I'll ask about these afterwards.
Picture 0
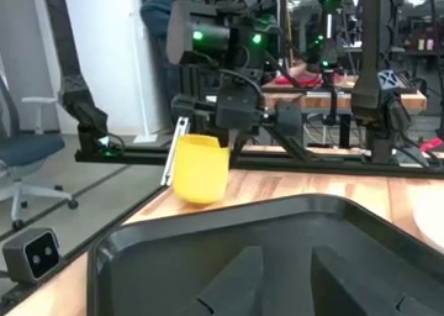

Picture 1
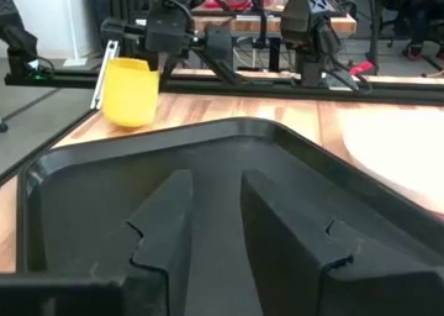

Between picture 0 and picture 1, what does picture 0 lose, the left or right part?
right
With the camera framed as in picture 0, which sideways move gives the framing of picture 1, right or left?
right
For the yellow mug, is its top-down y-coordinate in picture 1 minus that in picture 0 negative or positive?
negative
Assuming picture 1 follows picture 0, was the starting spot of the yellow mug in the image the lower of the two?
yes
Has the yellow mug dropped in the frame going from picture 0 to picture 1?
no
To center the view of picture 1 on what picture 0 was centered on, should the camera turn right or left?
left
